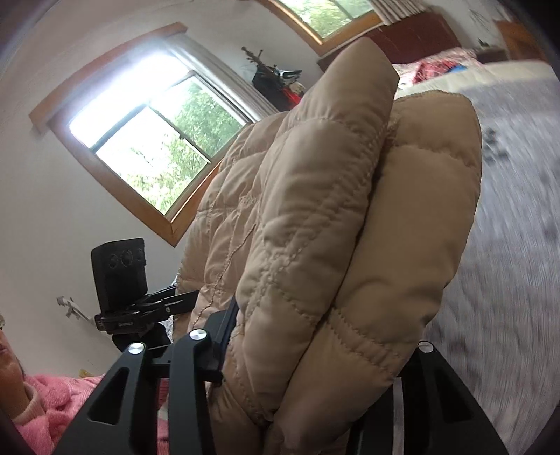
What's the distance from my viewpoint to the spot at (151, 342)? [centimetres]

16

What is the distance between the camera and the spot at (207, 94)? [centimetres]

177

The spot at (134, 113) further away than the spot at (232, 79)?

no

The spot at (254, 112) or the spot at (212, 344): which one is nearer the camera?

spot at (212, 344)

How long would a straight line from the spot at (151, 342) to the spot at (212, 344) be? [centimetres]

15

